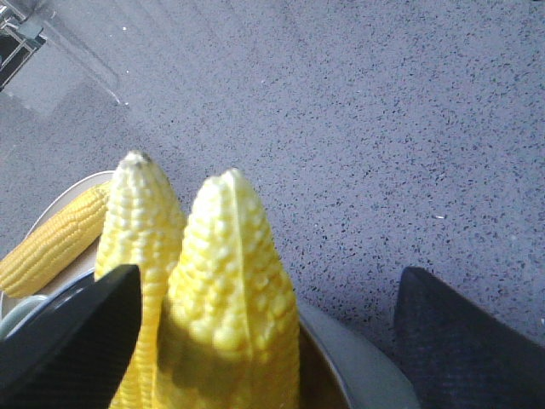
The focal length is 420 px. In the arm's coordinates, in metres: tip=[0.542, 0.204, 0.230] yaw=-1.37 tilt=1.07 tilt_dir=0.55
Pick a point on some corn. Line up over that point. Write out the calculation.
Corn: pixel (61, 239)
Spot straight below the gripper: (273, 296)
Error right in the image ≈ -0.308 m
Error up in the image ≈ 0.150 m
Image right, in the arm's axes = (cos(yaw), sin(yaw)) = (cos(-1.37), sin(-1.37)) = (0.199, -0.980)
Image up, in the arm's axes = (-sin(yaw), cos(yaw)) = (0.980, 0.199)
Move = error right · image right + error up · image up = -0.308 · (0.199, -0.980) + 0.150 · (0.980, 0.199) = (0.086, 0.332) m
New position = tip + move = (0.542, 0.204) + (0.086, 0.332) = (0.628, 0.536) m
Distance to move = √(0.086² + 0.332²) = 0.343 m
Lined up before moving (within 0.02 m)? 0.343 ≥ 0.02, so no
